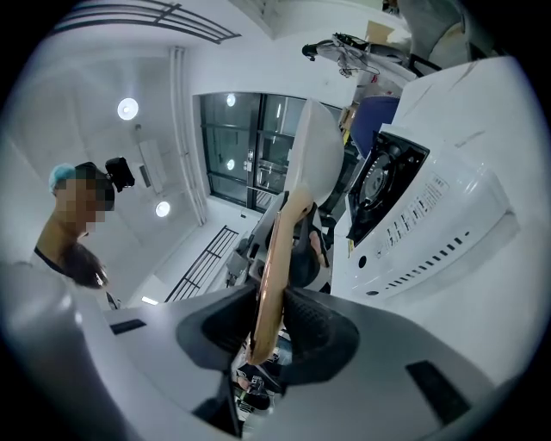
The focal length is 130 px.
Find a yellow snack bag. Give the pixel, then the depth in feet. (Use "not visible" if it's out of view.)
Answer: not visible
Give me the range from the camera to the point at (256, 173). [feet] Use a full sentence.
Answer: The point at (256, 173) lies at roughly 12.0 ft from the camera.
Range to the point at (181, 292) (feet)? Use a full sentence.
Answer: The z-distance from the camera to the point at (181, 292) is 11.1 ft.
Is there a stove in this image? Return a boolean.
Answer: true
